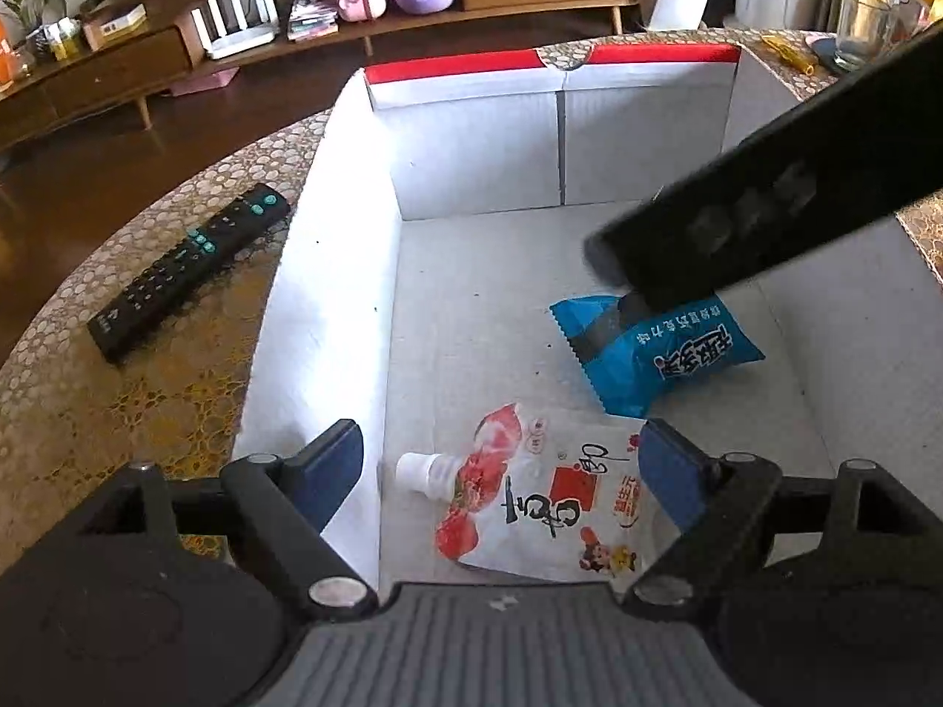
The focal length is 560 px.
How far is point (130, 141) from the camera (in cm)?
139.6
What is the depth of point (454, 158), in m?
0.294
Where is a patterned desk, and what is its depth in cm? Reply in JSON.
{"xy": [101, 395], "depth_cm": 25.7}
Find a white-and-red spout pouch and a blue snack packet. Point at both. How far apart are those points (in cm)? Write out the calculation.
White-and-red spout pouch: pixel (546, 491), depth ≈ 18.1 cm
Blue snack packet: pixel (664, 350), depth ≈ 21.7 cm
Difference in the image plane ≈ 6.7 cm
Depth difference = 21.7 − 18.1 = 3.6 cm
Straight-line distance = √(difference in the image plane² + depth difference²) = √(6.7² + 3.6²) = 7.6 cm
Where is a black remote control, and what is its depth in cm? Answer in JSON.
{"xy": [190, 271], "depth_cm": 29.6}
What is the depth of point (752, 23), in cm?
145.7
